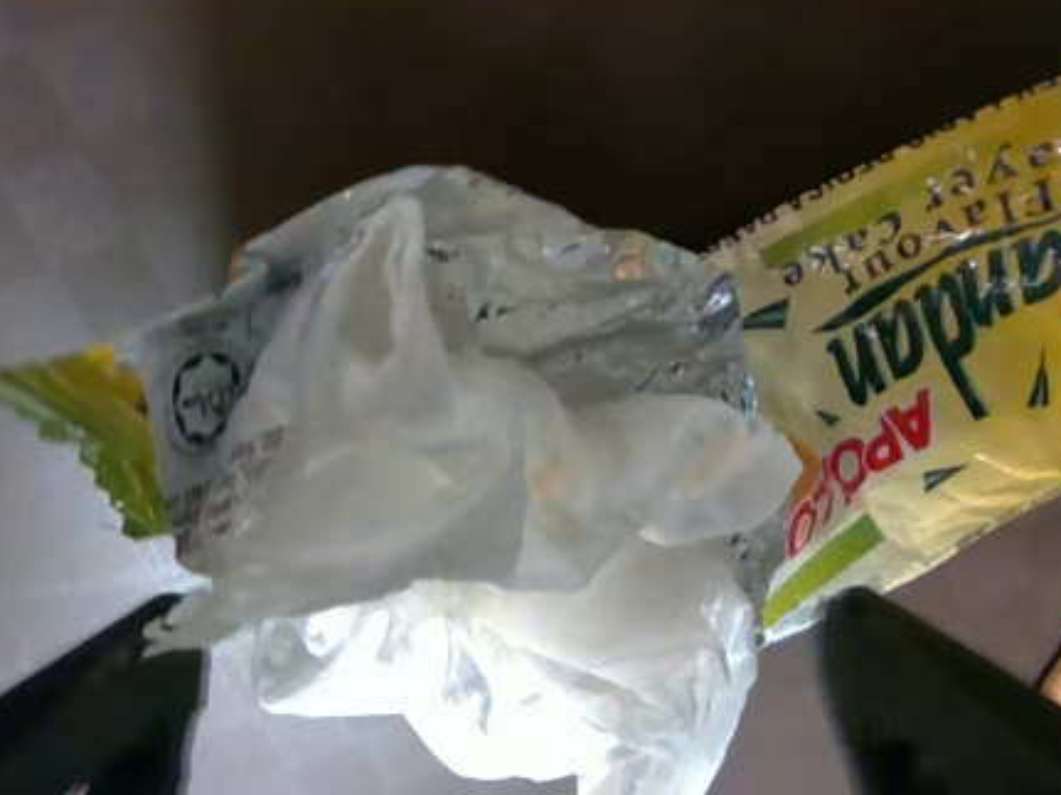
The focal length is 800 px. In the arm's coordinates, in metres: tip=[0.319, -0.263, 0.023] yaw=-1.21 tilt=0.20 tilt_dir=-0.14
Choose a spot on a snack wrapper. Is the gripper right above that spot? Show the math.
Snack wrapper: pixel (1017, 299)
Spot straight below the gripper: (503, 637)
Error right in the image: about 0.069 m
Error up in the image: about 0.037 m
Image right, in the arm's axes = (cos(yaw), sin(yaw)) = (cos(-1.21), sin(-1.21)) = (0.353, -0.936)
Image up, in the arm's axes = (-sin(yaw), cos(yaw)) = (0.936, 0.353)
Move = error right * image right + error up * image up = 0.069 * (0.353, -0.936) + 0.037 * (0.936, 0.353) = (0.059, -0.052) m
Target = tip + move = (0.319, -0.263) + (0.059, -0.052) = (0.378, -0.315) m
Length of the move = sqrt(0.059^2 + (-0.052)^2) = 0.079 m
Lined up (within 0.02 m)? 0.079 >= 0.02, so no
